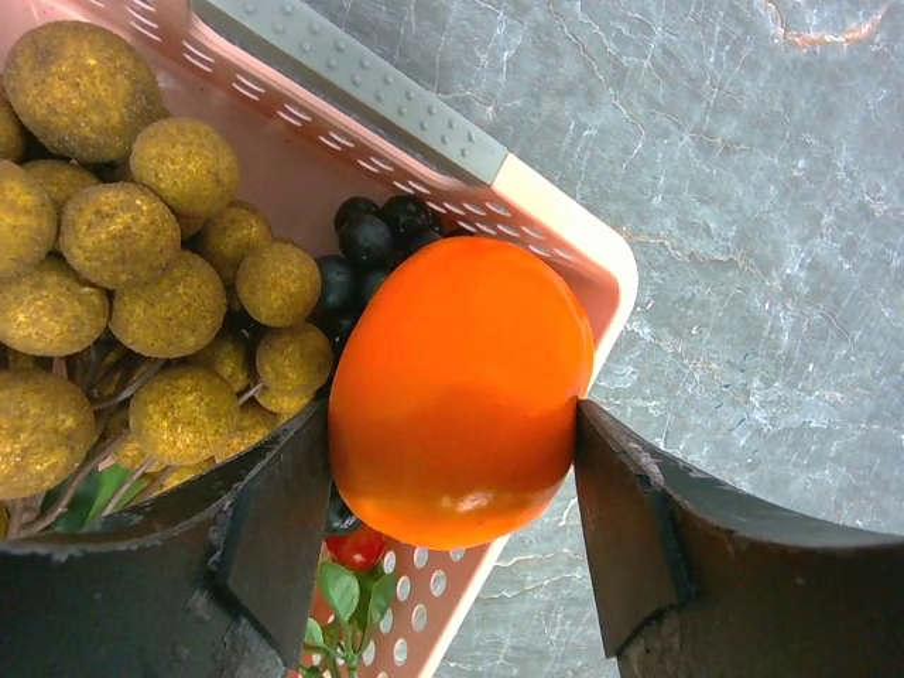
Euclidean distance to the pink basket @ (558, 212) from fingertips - 63 millimetres.
